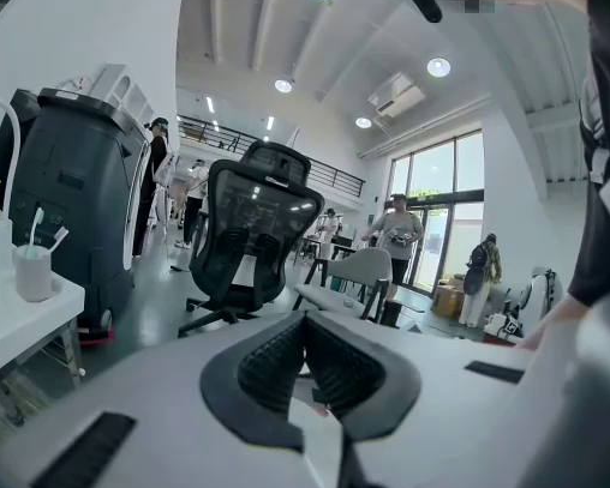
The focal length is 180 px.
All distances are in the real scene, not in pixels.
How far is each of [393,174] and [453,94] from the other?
3.30 meters

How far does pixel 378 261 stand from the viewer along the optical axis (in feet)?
3.80

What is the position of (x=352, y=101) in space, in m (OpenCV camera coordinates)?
(1.636, -4.821, 4.966)

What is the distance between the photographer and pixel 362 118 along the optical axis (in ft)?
15.72

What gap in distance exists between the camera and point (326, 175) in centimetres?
626.5

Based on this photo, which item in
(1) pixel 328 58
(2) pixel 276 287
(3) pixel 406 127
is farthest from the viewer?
(3) pixel 406 127

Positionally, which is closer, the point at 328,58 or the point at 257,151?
the point at 257,151

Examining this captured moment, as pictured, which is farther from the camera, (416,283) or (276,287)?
(416,283)

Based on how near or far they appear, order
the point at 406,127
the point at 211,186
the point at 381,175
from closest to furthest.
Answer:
the point at 211,186
the point at 406,127
the point at 381,175

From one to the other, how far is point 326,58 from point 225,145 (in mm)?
4290

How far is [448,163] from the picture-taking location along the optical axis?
12.617 feet

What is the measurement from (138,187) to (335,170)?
20.983 feet

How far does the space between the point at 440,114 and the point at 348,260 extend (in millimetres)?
5118

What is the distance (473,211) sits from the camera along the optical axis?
10.465 ft

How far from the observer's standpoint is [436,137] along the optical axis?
12.686ft

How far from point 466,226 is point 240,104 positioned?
24.538 feet

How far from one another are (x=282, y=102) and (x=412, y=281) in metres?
7.00

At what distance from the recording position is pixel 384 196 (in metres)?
5.92

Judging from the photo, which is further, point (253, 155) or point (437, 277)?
point (437, 277)

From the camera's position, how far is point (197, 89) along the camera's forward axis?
431.8 cm

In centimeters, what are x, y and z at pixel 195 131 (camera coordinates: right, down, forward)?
(-369.8, -369.4, 481.2)

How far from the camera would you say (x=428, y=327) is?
6.850ft

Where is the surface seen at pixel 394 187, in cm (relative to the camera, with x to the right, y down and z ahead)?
(316.6, -194.5, 581.5)
